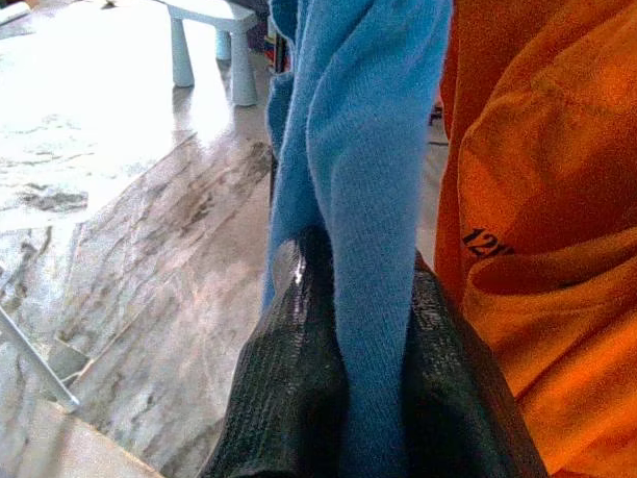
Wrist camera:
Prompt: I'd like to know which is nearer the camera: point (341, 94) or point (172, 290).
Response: Point (341, 94).

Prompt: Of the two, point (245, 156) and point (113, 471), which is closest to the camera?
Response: Point (113, 471).

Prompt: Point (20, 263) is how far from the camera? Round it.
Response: 0.95 m.

